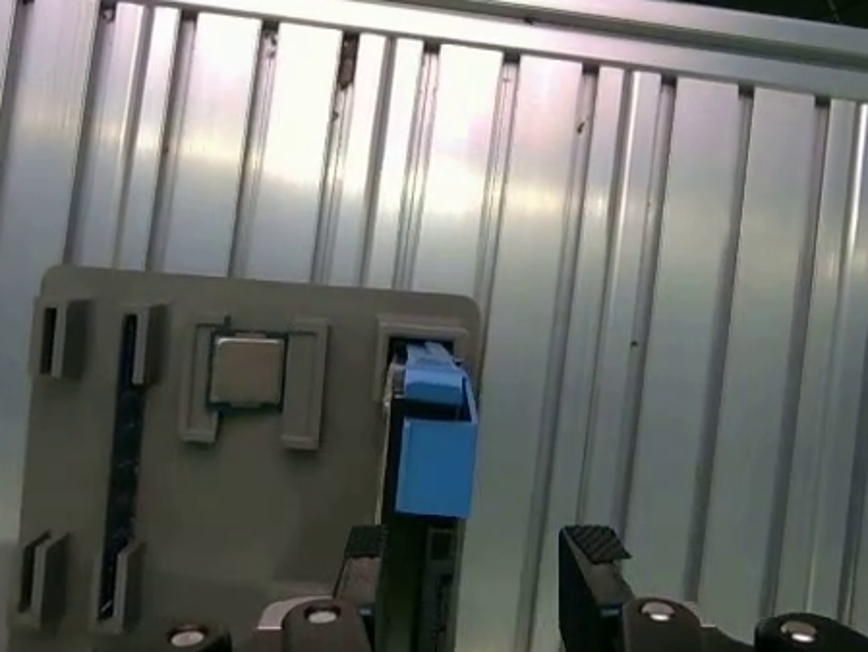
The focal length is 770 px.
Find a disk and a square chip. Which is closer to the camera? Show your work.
Disk: pixel (435, 447), depth: about 21.3 cm
Square chip: pixel (246, 366), depth: about 35.2 cm
Comparison: 21.3 < 35.2
Closer: disk
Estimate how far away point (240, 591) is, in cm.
35.9
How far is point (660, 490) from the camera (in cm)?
37.6
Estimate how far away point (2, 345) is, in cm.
36.5
